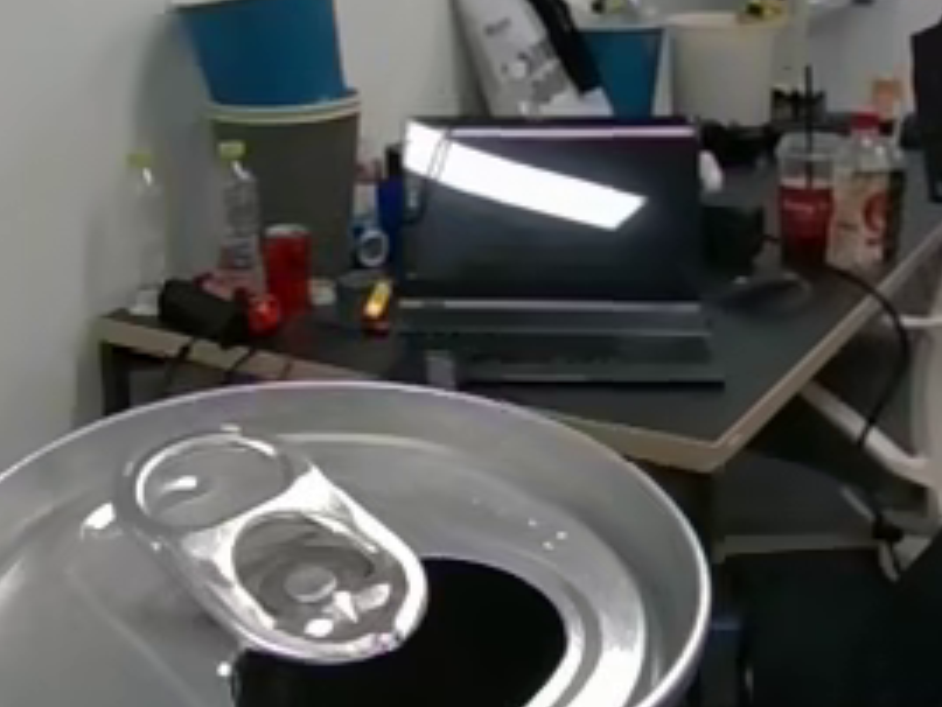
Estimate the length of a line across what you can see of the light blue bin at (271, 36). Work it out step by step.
Physical size ≈ 18.0 cm
Edge pixels: (197, 52), (338, 29)
Apparent size = √((338 - 197)² + (52 - 29)²) = 143 px
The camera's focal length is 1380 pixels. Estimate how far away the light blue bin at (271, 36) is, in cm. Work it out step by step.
Depth = focal length · physical size / apparent size = 1380 · 18.0 / 143 = 173.7 cm
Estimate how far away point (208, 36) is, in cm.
170.5
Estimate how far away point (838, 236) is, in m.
1.786
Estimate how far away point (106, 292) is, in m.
1.737
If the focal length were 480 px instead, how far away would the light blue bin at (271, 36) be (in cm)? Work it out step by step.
Depth = focal length · physical size / apparent size = 480 · 18.0 / 143 = 60.4 cm
